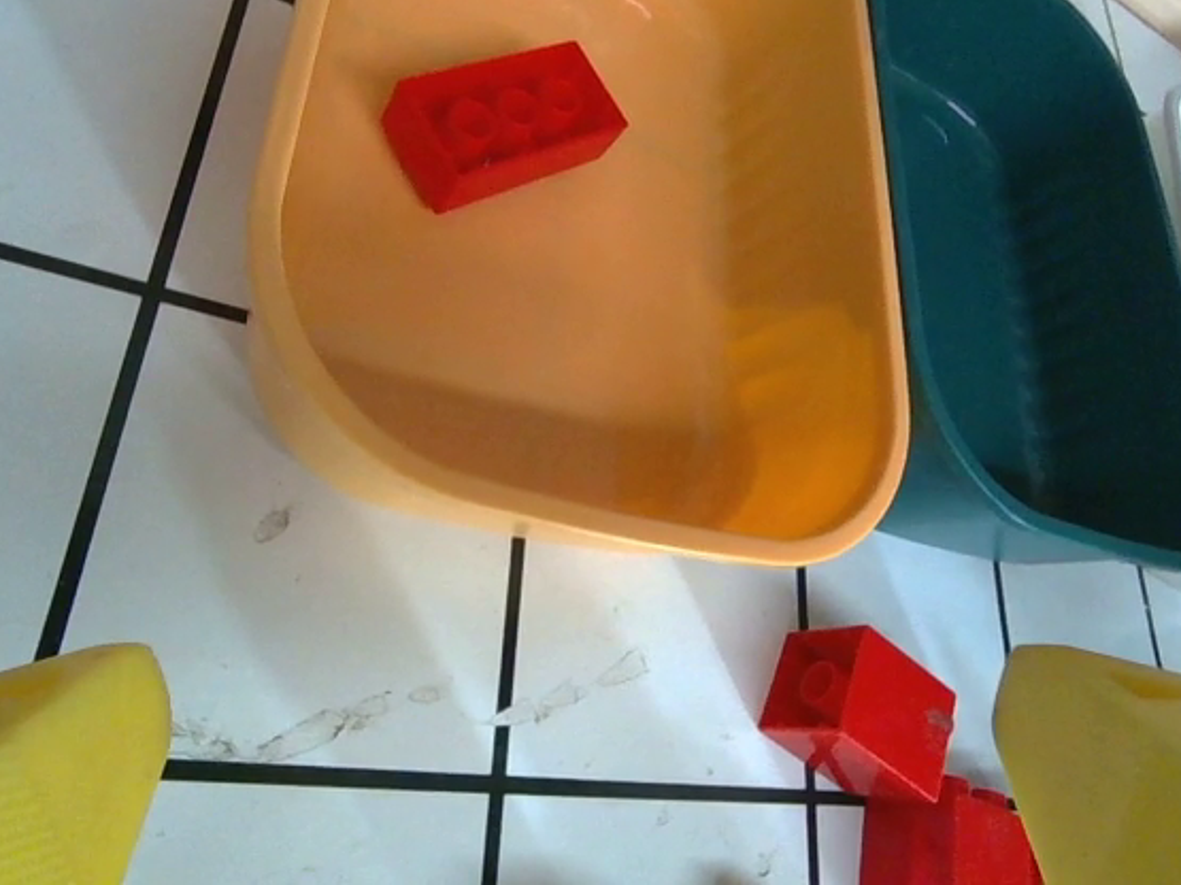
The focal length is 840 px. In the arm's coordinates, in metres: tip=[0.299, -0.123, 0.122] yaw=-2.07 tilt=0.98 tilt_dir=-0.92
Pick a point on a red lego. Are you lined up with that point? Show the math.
Red lego: pixel (858, 707)
Spot straight below the gripper: (307, 710)
Offset right in the picture ≈ 0.135 m
Offset up in the picture ≈ 0.001 m
Picture right, in the arm's axes = (cos(yaw), sin(yaw)) = (cos(-2.07), sin(-2.07)) = (-0.479, -0.878)
Picture up, in the arm's axes = (-sin(yaw), cos(yaw)) = (0.878, -0.479)
Move = offset right × picture right + offset up × picture up = 0.135 × (-0.479, -0.878) + 0.001 × (0.878, -0.479) = (-0.064, -0.119) m
Target = tip + move = (0.299, -0.123) + (-0.064, -0.119) = (0.235, -0.242) m
Distance to move = √((-0.064)² + (-0.119)²) = 0.135 m
Lined up (within 0.02 m)? 0.135 ≥ 0.02, so no
